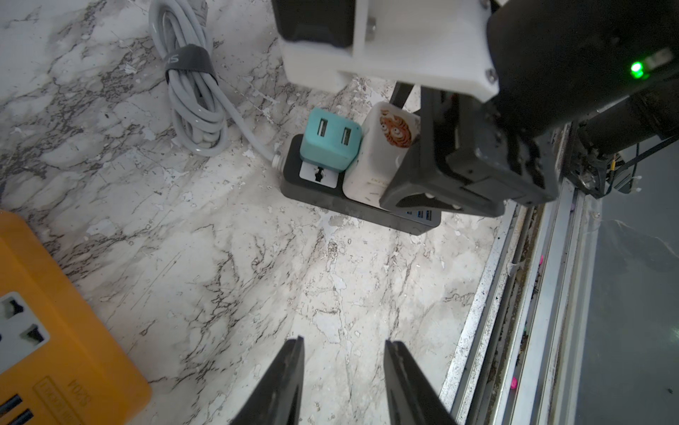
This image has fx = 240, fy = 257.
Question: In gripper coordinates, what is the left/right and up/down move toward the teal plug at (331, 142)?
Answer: Move the gripper 0.008 meters left and 0.056 meters up.

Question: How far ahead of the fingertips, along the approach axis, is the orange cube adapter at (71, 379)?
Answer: Still 0.018 meters.

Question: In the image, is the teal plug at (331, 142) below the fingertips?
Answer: No.

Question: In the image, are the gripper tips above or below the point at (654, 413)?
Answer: In the image, the gripper tips are above the point at (654, 413).

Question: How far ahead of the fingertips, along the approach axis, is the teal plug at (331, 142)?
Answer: Still 0.108 meters.

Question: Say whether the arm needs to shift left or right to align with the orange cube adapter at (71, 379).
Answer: Should be left.

